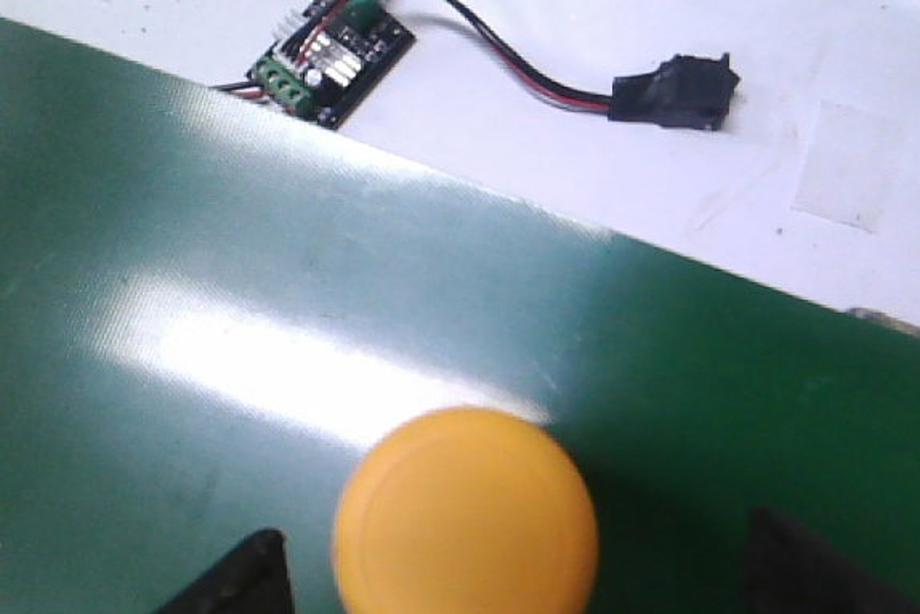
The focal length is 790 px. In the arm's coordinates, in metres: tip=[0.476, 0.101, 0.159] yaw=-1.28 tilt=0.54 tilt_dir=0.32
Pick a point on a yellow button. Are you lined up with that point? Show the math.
Yellow button: at (465, 553)
Where the gripper would land: (528, 582)
Error right in the image ~ -0.009 m
Error up in the image ~ 0.004 m
Image right, in the arm's axes = (cos(yaw), sin(yaw)) = (cos(-1.28), sin(-1.28)) = (0.287, -0.958)
Image up, in the arm's axes = (-sin(yaw), cos(yaw)) = (0.958, 0.287)
Move = error right * image right + error up * image up = -0.009 * (0.287, -0.958) + 0.004 * (0.958, 0.287) = (0.001, 0.010) m
New position = tip + move = (0.476, 0.101) + (0.001, 0.010) = (0.477, 0.111) m
Length of the move = sqrt(0.001**2 + 0.010**2) = 0.010 m
Lined up (within 0.02 m)? 0.010 < 0.02, so yes
